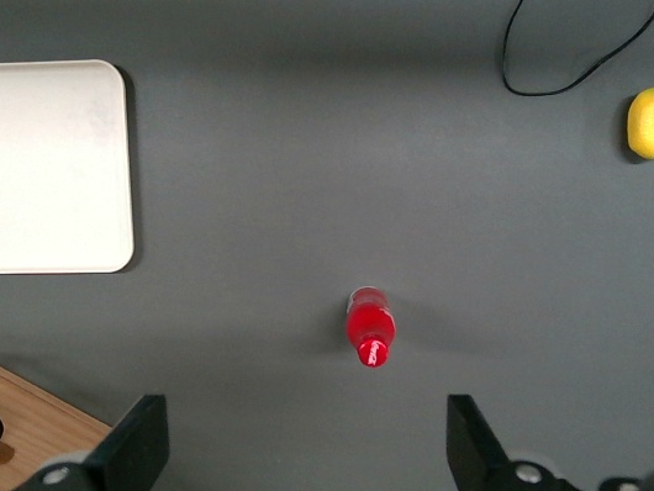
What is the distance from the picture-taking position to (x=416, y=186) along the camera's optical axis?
59.7 centimetres

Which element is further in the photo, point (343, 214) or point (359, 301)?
point (343, 214)

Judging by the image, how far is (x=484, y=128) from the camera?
586 mm

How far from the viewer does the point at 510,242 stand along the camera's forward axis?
599 millimetres

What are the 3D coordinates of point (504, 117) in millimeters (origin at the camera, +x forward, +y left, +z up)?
(584, -219, 158)

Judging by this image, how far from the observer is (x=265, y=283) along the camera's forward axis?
24.35 inches

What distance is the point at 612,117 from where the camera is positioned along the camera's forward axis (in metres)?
0.577

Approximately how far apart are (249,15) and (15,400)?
56.7cm

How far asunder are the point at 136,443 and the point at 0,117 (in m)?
0.653

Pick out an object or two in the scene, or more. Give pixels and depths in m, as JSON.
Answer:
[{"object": "red bottle", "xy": [372, 331], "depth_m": 0.452}]

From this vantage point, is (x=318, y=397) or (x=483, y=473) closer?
(x=483, y=473)

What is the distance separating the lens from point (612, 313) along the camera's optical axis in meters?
0.603

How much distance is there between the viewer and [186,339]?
0.631 m

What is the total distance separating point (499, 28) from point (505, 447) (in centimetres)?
53.7

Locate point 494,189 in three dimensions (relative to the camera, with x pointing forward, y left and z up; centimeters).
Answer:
(59.3, -21.0, 7.1)

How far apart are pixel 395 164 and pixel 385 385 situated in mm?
287

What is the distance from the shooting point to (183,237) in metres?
0.617

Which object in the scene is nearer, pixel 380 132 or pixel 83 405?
pixel 380 132
